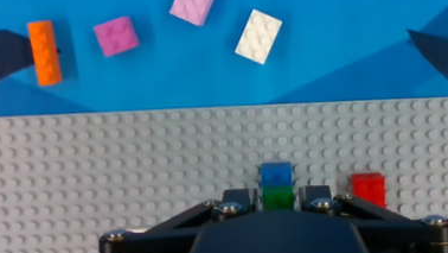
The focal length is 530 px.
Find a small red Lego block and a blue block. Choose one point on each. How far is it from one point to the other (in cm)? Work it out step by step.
Small red Lego block: at (368, 183), depth ≈ 28.0 cm
Blue block: at (275, 171), depth ≈ 27.8 cm
Offset in the image plane ≈ 4.9 cm
Depth offset = 28.0 - 27.8 = 0.2 cm
Total distance = √(offset in the image plane² + depth offset²) = √(4.9² + 0.2²) = 4.9 cm
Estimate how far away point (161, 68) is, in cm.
28.3
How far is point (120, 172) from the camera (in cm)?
28.8
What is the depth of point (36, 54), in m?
0.27
